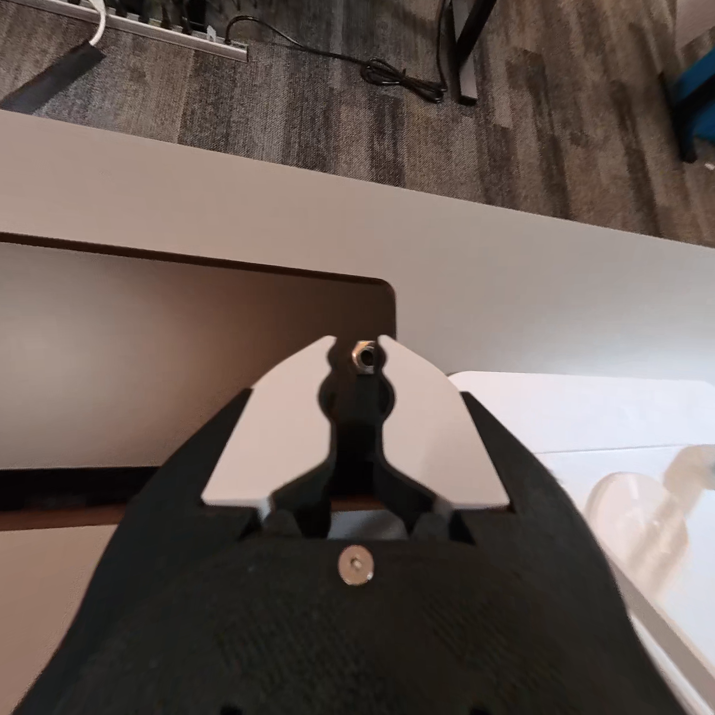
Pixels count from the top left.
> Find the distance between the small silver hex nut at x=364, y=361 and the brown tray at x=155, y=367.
0.093 metres
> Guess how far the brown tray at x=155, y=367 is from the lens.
0.130 metres
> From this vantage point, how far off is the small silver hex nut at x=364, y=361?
0.151 metres
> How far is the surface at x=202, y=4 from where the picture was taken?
0.986 metres
